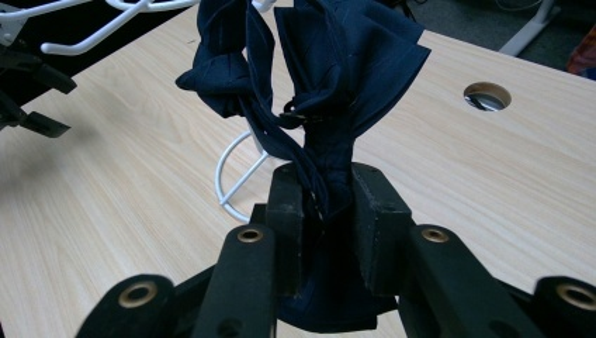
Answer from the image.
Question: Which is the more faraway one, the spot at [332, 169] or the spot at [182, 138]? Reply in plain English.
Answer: Out of the spot at [332, 169] and the spot at [182, 138], the one further from the camera is the spot at [182, 138].

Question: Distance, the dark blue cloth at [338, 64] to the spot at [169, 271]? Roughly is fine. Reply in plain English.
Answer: The spot at [169, 271] lies at a distance from the dark blue cloth at [338, 64] of about 27 centimeters.

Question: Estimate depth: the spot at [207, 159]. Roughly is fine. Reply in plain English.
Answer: Looking through the camera, the spot at [207, 159] is about 36 centimeters away.

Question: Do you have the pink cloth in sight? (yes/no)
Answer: no

